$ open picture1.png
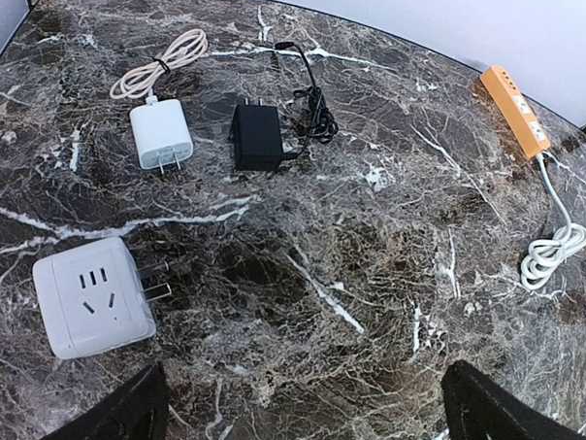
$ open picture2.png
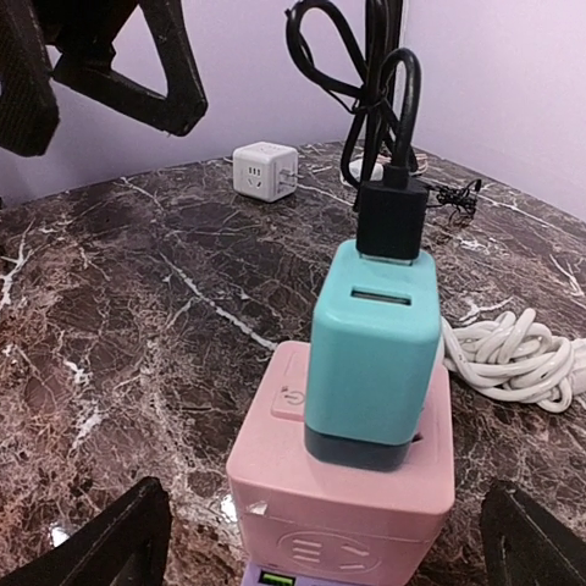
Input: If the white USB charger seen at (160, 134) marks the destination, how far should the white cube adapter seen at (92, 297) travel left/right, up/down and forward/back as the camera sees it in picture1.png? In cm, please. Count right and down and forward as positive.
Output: [+0.5, -10.0, +7.8]
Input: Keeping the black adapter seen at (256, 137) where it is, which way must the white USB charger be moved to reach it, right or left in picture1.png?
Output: right
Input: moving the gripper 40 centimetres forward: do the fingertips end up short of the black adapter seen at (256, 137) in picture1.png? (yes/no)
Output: no
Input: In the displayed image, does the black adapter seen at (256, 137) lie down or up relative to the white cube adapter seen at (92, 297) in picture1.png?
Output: up
